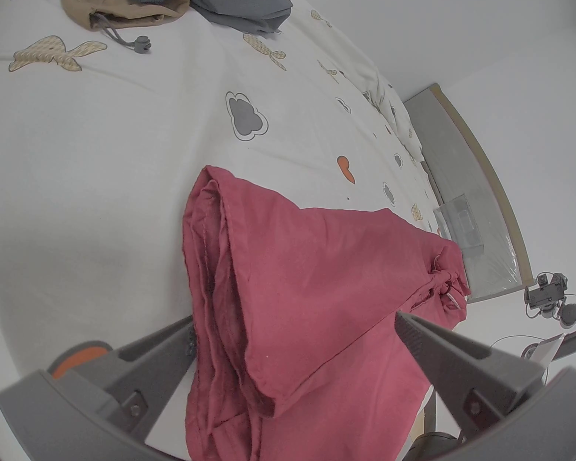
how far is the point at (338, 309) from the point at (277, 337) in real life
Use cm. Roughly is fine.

I get 5 centimetres.

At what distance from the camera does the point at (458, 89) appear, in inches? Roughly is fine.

The point at (458, 89) sits about 36 inches away.

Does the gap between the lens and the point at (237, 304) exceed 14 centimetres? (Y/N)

N

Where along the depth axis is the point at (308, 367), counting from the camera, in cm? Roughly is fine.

It's roughly 9 centimetres from the lens.

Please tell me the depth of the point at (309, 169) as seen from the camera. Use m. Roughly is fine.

It's roughly 0.18 metres from the lens.

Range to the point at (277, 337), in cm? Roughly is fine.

Depth: 8 centimetres.

